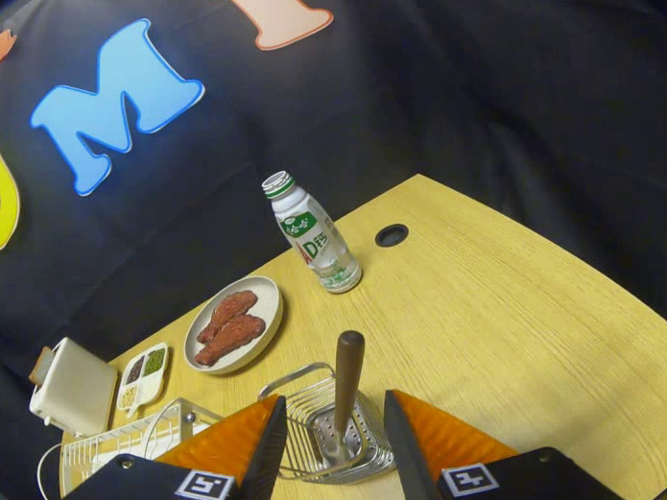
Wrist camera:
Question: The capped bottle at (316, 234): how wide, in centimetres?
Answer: 5.8 cm.

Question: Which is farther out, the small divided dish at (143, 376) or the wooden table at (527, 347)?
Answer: The small divided dish.

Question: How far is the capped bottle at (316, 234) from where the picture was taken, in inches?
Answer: 14.6 in.

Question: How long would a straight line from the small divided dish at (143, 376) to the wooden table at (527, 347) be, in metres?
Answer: 0.624 m.

